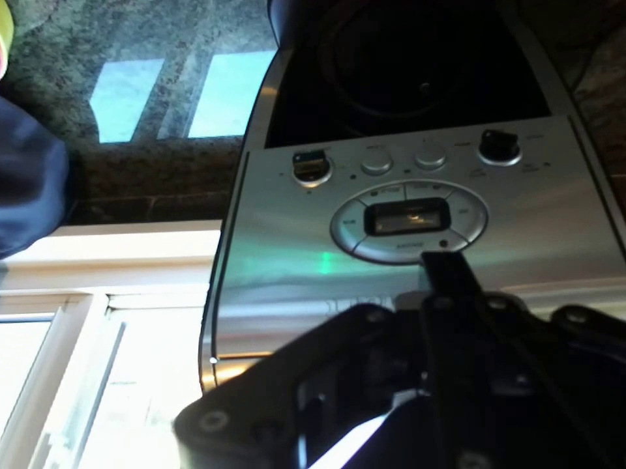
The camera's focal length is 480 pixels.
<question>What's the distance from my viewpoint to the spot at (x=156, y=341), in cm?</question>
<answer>62.4 centimetres</answer>
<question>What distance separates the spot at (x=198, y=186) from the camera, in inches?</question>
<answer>24.2 inches</answer>
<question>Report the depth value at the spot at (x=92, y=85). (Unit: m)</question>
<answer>0.508 metres</answer>
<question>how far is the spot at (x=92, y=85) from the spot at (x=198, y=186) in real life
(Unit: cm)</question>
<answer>16.2 centimetres</answer>
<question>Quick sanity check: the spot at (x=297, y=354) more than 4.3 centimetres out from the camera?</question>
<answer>yes</answer>
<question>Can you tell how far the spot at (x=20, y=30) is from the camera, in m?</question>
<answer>0.464 metres</answer>
